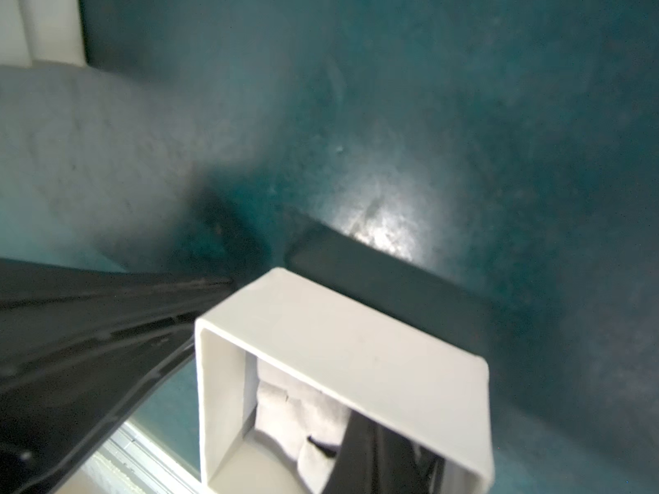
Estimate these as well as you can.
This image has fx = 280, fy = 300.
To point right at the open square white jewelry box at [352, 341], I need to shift 1 cm to the left and 3 cm up.
